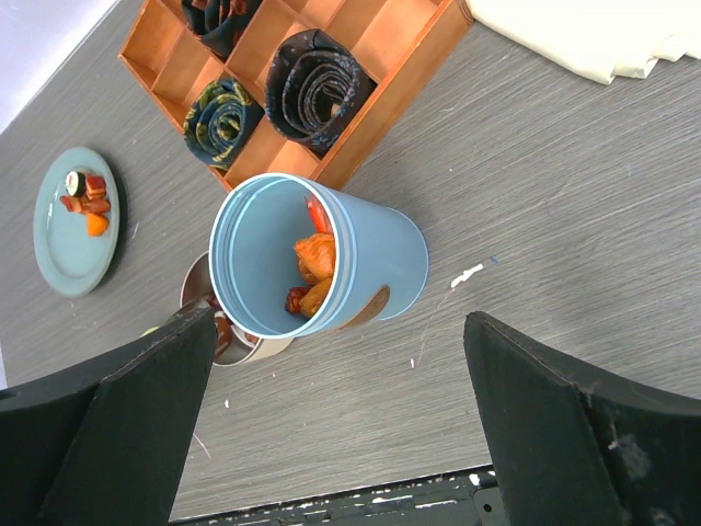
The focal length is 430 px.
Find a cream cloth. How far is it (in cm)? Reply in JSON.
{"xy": [602, 38], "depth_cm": 29.9}
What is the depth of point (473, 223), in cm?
36.0
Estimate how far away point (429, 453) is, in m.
0.375
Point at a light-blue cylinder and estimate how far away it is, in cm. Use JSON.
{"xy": [261, 221], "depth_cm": 31.8}
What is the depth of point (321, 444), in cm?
43.0
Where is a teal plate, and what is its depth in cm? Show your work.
Position in the image: (73, 260)
Opposite edges: (76, 148), (76, 297)
Size in the image = 297 - 148 = 149 px
Real size ≈ 21.8 cm
Distance = focal length * real size / size in the image = 430 * 21.8 / 149 = 62.9 cm
